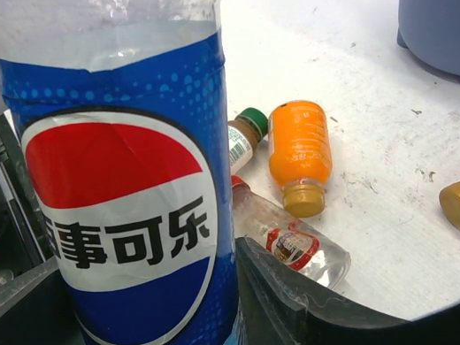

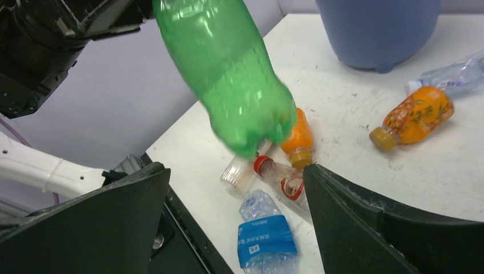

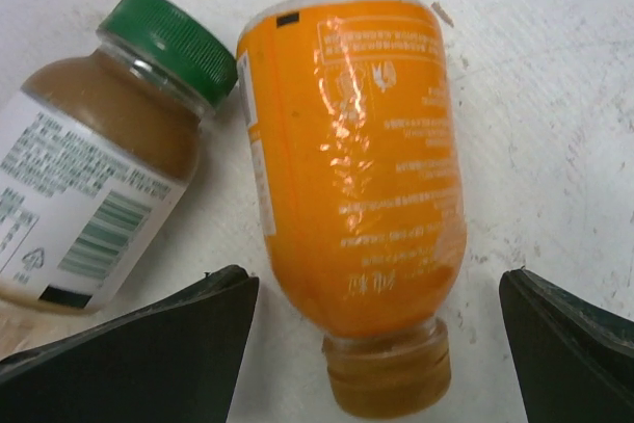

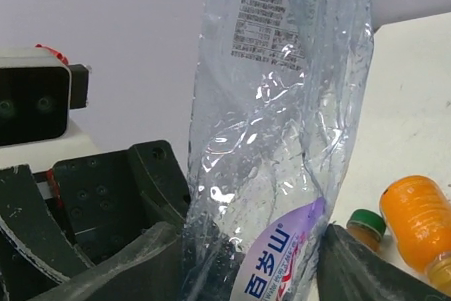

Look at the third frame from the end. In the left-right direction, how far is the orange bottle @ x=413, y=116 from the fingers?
Right by 267 mm
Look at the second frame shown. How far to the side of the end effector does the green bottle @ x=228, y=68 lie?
Left by 4 mm
